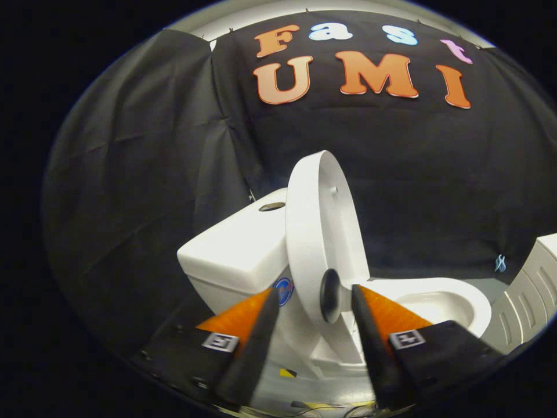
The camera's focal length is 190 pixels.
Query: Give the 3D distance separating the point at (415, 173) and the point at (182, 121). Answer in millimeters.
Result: Around 1210 millimetres, point to point.
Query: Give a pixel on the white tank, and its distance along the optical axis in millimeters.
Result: (229, 249), 238 millimetres
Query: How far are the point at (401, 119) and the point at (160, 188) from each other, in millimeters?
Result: Roughly 1186 millimetres in a straight line.
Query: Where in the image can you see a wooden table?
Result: I don't see any wooden table in this image.
